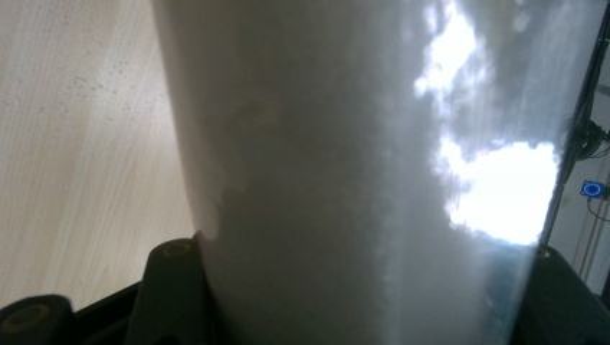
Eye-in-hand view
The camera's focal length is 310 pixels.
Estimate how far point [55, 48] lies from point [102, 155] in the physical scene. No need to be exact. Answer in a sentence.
The real-world distance between point [102, 155] and point [55, 48] is approximately 8 centimetres.
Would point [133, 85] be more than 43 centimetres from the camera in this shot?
no
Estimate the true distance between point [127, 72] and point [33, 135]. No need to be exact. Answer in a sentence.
As the crow flies, point [127, 72] to point [33, 135] is 8 centimetres.
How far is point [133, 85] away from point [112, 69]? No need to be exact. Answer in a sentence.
Measured point to point, point [133, 85] and point [112, 69] are 3 centimetres apart.
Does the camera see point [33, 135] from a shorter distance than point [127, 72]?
yes
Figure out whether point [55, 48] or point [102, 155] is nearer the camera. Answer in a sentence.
Between point [102, 155] and point [55, 48], the one closer to the camera is point [55, 48].
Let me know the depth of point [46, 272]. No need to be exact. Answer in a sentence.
Point [46, 272] is at a depth of 19 centimetres.
